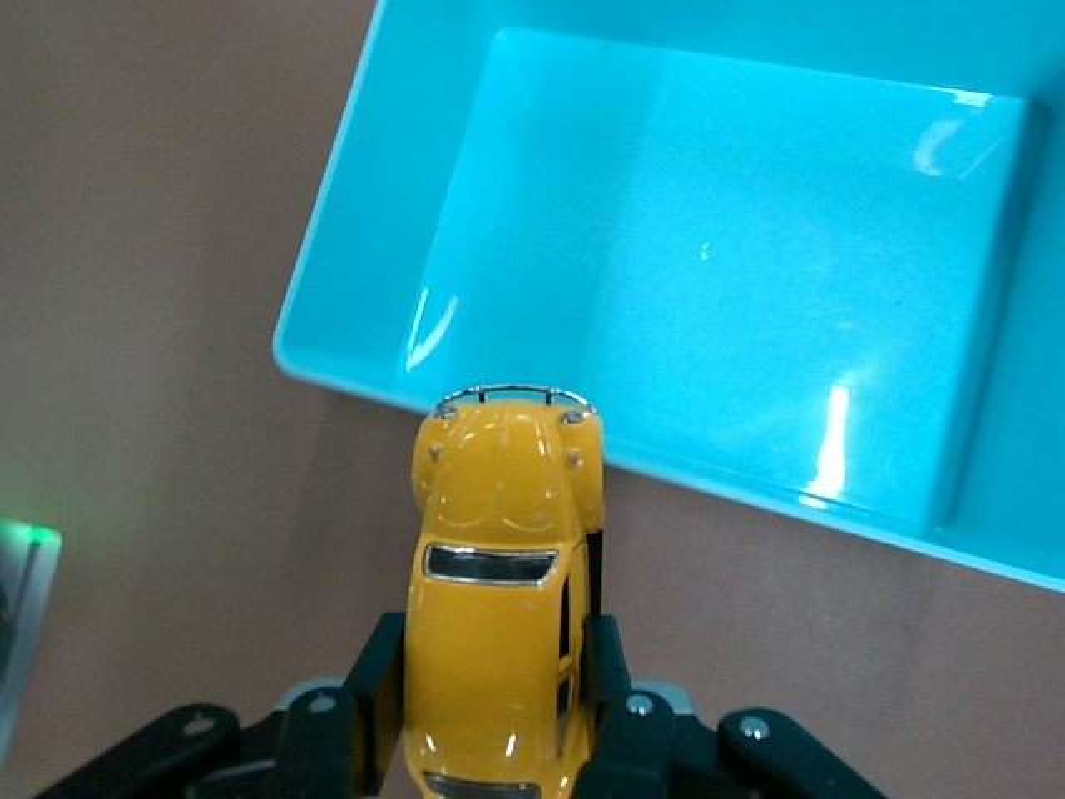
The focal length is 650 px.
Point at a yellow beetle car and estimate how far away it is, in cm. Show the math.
Pixel: (508, 465)
Endpoints: (410, 588), (590, 596)
Apparent size = √((590 − 410)² + (596 − 588)²) = 180 px
Physical size ≈ 4.2 cm
Depth = focal length × physical size / apparent size = 650 × 4.2 / 180 = 15.2 cm
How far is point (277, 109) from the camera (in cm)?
40.9
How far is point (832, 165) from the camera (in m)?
0.333
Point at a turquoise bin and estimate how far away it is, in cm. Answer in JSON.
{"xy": [759, 225], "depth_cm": 33.8}
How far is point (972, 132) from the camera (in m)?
0.321
